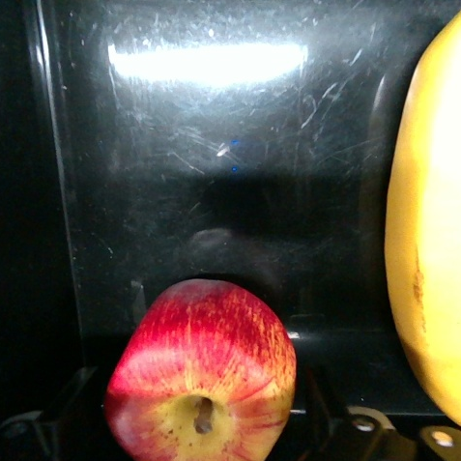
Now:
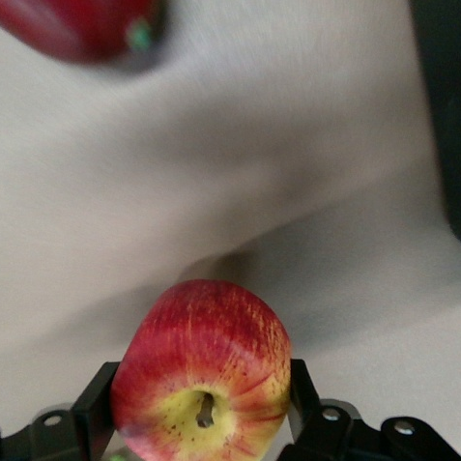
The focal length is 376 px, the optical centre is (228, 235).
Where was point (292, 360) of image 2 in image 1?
on the gripper
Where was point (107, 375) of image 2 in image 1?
on the gripper
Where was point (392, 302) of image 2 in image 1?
hidden
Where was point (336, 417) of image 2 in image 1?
on the gripper
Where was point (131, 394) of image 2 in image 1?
moved
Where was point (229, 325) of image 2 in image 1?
moved
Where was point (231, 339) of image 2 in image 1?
moved
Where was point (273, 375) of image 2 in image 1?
moved
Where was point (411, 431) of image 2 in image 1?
on the gripper
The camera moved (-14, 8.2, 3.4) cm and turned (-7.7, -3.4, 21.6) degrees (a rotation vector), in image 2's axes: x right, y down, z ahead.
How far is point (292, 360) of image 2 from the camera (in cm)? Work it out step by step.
Same point in image 1: it moves with the camera, so can't triangulate
Depth by eye: about 15.2 cm
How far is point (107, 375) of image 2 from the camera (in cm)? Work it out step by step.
Same point in image 1: it moves with the camera, so can't triangulate
Depth by eye: about 14.2 cm
